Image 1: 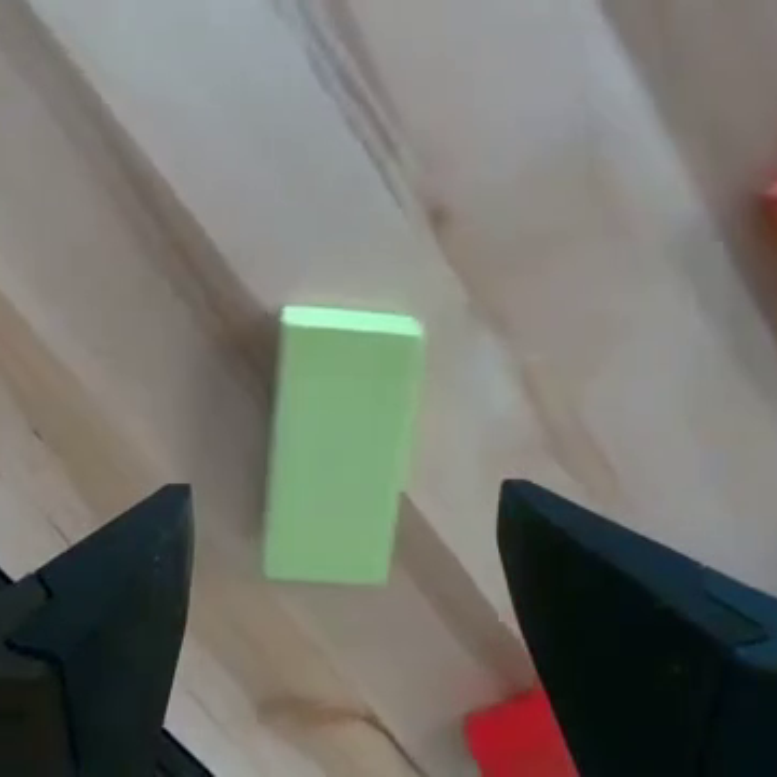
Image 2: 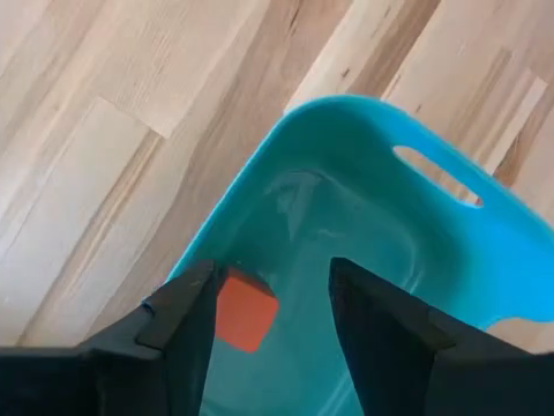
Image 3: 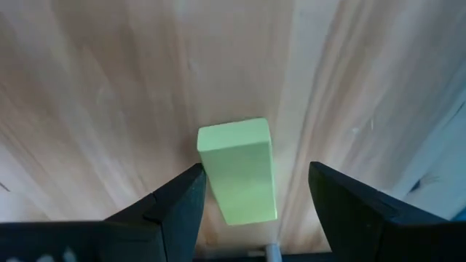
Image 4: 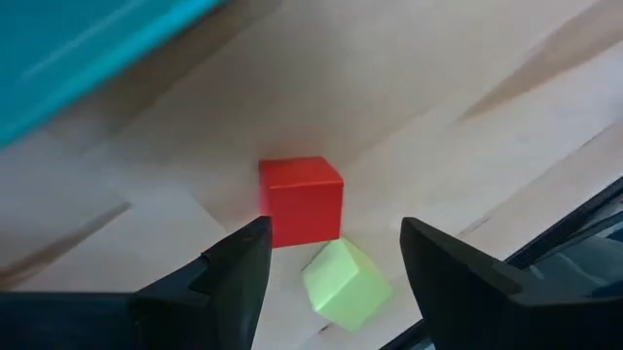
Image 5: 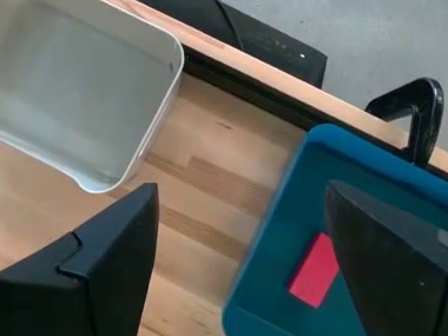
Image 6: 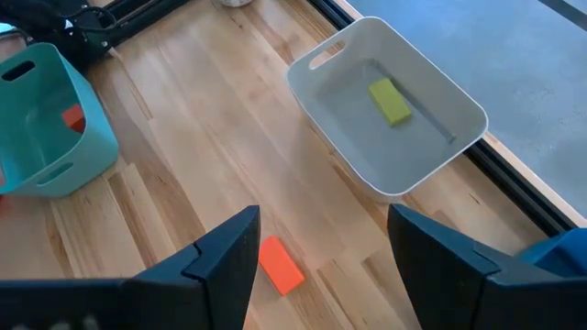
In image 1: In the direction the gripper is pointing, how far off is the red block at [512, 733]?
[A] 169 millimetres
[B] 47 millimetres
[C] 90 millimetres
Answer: [B]
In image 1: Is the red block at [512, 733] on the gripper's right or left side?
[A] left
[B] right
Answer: [B]
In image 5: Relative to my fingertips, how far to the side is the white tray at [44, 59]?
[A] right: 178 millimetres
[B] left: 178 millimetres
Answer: [B]
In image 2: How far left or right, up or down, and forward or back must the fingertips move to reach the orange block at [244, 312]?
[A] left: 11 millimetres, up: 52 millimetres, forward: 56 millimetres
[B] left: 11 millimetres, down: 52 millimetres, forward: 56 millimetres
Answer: [B]
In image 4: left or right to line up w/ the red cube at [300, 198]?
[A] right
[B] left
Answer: [B]
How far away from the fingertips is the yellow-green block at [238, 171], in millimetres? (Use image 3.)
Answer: 12 millimetres
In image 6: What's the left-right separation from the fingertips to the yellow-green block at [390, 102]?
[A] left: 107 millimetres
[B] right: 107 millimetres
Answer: [B]
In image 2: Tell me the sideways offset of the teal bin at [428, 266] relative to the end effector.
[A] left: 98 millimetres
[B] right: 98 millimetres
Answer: [B]
